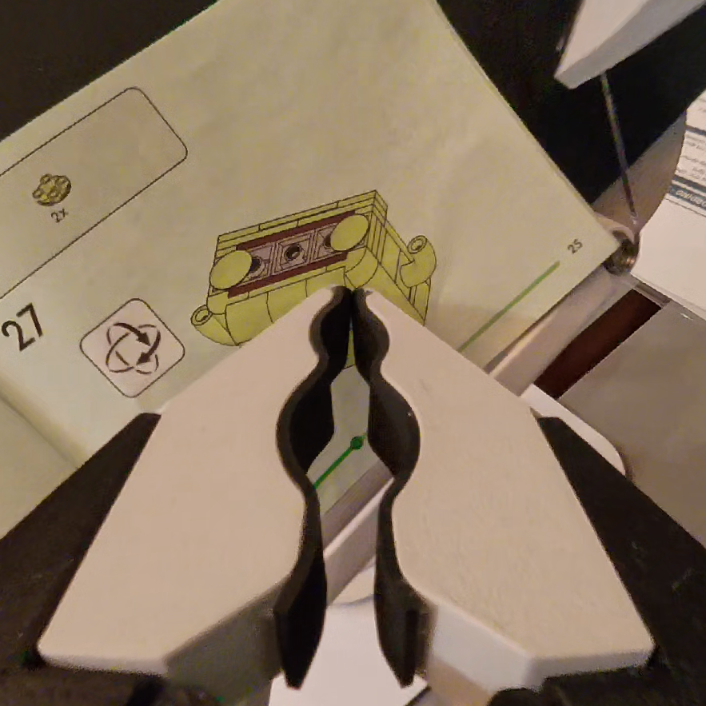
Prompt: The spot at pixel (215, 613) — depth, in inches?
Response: 2.7 in from the camera.

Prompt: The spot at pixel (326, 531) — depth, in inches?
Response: 6.1 in from the camera.

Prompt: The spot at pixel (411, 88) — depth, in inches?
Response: 6.2 in from the camera.

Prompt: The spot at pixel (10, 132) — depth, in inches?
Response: 5.0 in from the camera.

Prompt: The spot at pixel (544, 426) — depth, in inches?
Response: 3.7 in from the camera.

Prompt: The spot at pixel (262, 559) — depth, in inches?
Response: 2.9 in from the camera.

